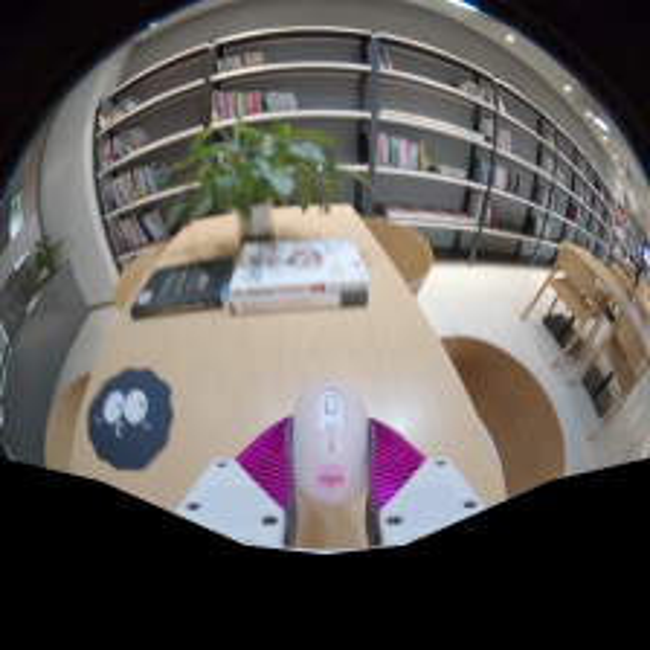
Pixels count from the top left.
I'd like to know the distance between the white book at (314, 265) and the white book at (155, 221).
1974 mm
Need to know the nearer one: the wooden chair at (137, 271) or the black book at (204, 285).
the black book
